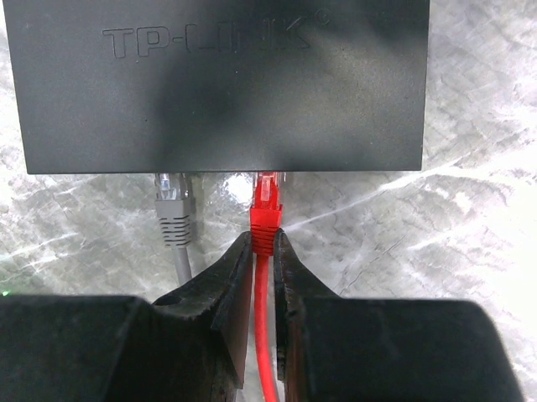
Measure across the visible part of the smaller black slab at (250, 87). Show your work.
True span ≈ 15.6 cm
Edge pixels: (15, 87), (424, 87)
Span in the image = 424 - 15 = 409 px
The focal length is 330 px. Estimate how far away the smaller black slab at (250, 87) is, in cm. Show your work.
Depth = focal length · true span / span in the image = 330 · 15.6 / 409 = 12.6 cm
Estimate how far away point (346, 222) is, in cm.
15.0
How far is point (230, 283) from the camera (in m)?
0.088
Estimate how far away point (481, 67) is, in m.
0.133
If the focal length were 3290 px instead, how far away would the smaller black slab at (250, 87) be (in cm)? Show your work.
Depth = focal length · true span / span in the image = 3290 · 15.6 / 409 = 125.5 cm
